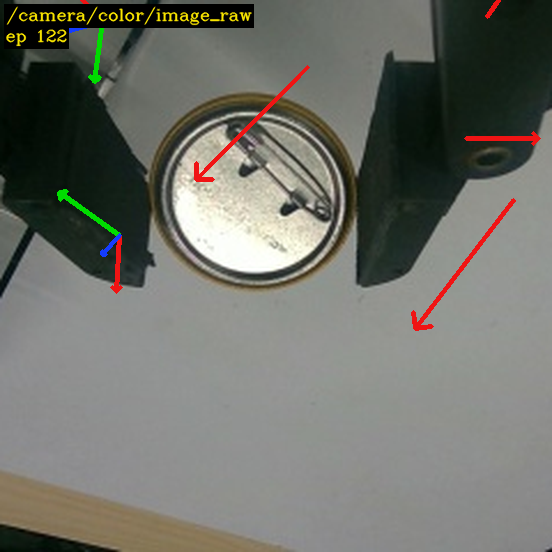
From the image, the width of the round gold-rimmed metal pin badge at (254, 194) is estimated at three centimetres.
